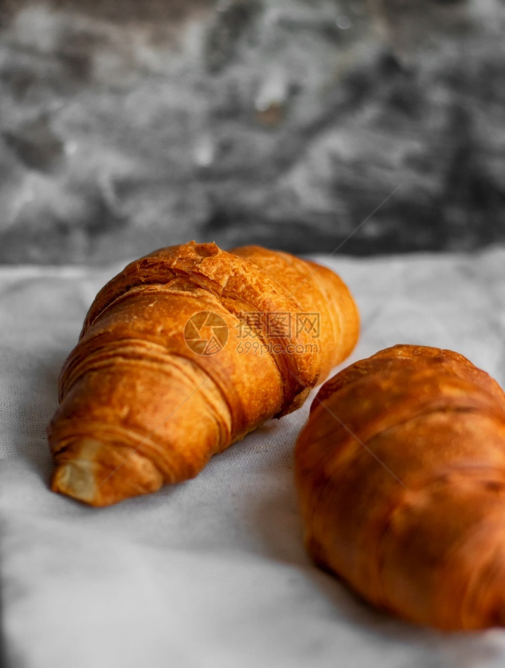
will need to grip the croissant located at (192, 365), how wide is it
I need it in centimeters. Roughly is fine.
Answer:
Close to 8cm.
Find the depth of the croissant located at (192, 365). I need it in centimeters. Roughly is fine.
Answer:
The camera is 41cm from the croissant located at (192, 365).
